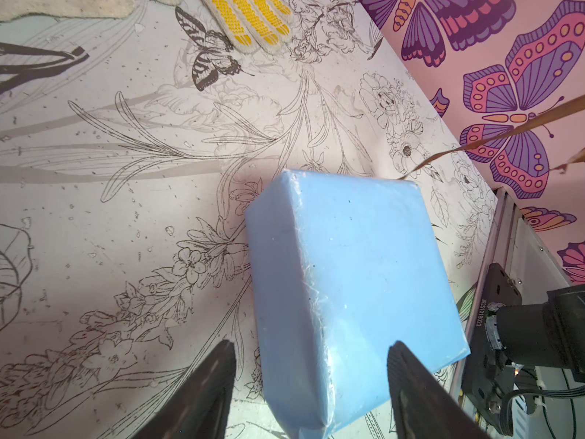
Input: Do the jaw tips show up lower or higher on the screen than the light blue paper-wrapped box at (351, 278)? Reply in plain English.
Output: The jaw tips are lower in the image.
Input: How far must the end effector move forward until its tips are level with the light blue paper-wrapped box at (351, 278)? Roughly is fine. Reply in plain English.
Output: Ignoring sideways offset, the light blue paper-wrapped box is ahead of the fingertips along the gripper's pointing direction by 5 centimetres.
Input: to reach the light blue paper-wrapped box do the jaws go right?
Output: yes
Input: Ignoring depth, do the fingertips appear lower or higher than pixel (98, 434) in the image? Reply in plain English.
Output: In the image, the fingertips appear higher than pixel (98, 434).
